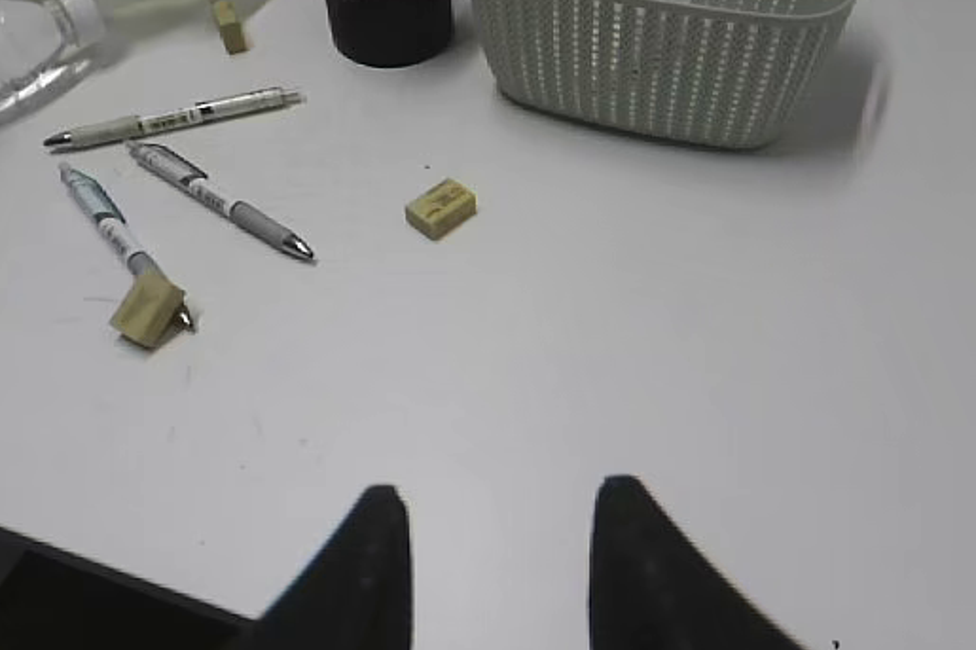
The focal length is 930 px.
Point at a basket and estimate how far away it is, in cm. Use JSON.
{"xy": [660, 35], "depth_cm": 45.5}
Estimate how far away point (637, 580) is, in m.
0.09
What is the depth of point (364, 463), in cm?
39.2
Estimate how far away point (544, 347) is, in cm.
42.7
